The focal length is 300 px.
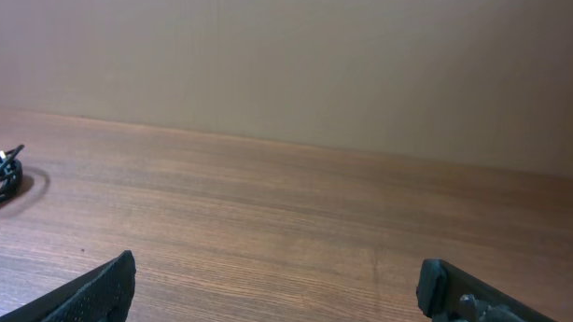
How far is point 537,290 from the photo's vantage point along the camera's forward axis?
1.088 ft

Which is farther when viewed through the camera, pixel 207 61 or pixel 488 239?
pixel 207 61

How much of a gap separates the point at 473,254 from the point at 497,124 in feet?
1.08

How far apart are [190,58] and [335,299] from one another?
19.93 inches

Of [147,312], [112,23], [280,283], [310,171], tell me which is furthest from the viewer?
[112,23]

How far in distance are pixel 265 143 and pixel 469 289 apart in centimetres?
56.1

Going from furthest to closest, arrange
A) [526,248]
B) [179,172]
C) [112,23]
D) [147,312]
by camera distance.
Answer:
1. [112,23]
2. [179,172]
3. [526,248]
4. [147,312]

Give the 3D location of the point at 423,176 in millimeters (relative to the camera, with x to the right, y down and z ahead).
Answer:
(248, 29, 551)

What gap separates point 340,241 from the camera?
14.83 inches

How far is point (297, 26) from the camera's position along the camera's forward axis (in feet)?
1.79

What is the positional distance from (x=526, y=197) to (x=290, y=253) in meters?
0.44

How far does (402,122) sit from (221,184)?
37.3 centimetres

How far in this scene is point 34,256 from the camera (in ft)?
1.02

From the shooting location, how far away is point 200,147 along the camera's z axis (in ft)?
1.91

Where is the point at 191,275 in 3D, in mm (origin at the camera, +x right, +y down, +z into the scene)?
(-97, 118, 308)

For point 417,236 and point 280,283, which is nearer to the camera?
point 280,283

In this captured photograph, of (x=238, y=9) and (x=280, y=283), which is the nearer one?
(x=280, y=283)

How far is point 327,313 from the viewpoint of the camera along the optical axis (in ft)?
0.93

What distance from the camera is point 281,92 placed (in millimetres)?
601

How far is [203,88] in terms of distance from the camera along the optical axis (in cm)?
61.4

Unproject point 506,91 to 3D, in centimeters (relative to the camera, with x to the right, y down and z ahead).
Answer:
(40.3, -12.7, 55.7)

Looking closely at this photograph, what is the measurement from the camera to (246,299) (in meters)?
0.29

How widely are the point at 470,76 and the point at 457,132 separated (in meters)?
0.11
